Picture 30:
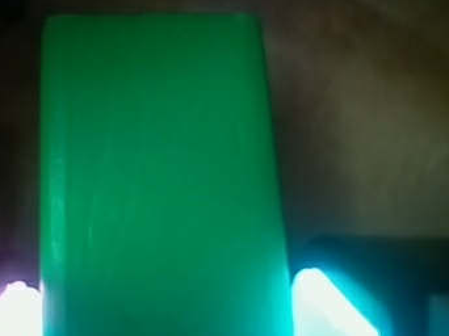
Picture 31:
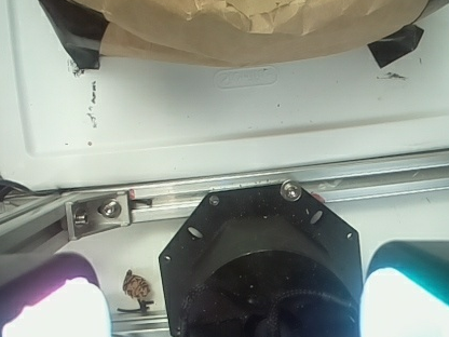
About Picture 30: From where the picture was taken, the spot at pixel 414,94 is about 10.4 cm away.
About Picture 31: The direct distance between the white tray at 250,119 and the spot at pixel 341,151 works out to 7.7 cm.
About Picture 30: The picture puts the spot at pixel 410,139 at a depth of 10.2 cm.
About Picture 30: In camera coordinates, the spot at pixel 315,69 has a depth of 10.4 cm.
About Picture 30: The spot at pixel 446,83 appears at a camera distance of 10.5 cm.
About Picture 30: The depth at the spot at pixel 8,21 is 9.4 cm.
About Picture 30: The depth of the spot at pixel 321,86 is 10.4 cm.
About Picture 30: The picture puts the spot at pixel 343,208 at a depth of 9.9 cm.
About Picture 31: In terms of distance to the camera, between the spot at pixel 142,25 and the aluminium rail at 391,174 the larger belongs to the aluminium rail at 391,174.
